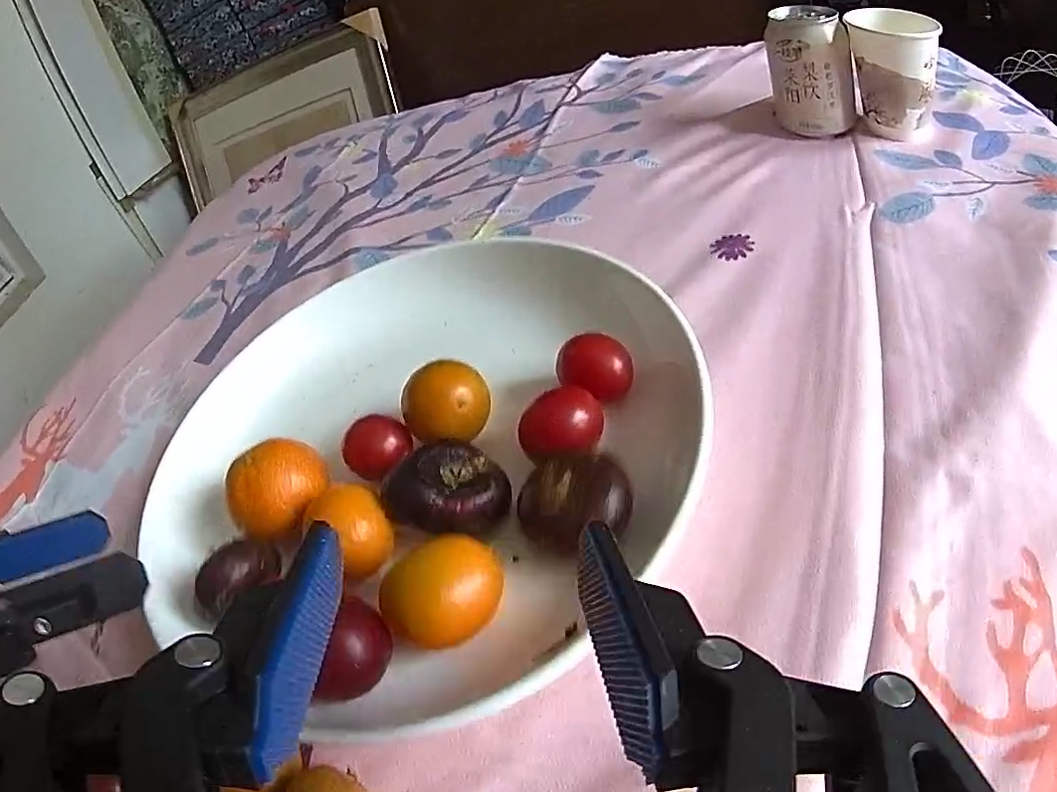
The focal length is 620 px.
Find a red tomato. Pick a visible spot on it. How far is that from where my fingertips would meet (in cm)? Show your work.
Where the fingertips would meet: pixel (468, 550), depth ≈ 12.9 cm
Red tomato: pixel (593, 361), depth ≈ 23.8 cm
Forward = object depth − fingertip depth = 23.8 − 12.9 = 10.9 cm
Right of the fingertips ≈ 5.0 cm
Down from the fingertips ≈ -4.4 cm
Distance = √(forward² + right² + down²) = √(10.9² + 5.0² + (-4.4)²) = 12.8 cm
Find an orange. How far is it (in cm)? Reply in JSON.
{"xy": [444, 590], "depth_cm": 18.0}
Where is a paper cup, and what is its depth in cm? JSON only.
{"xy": [892, 42], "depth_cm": 27.8}
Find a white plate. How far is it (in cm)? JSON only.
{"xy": [499, 307], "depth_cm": 31.5}
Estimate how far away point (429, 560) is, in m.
0.189
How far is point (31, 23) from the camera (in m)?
1.025
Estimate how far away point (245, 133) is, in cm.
135.5
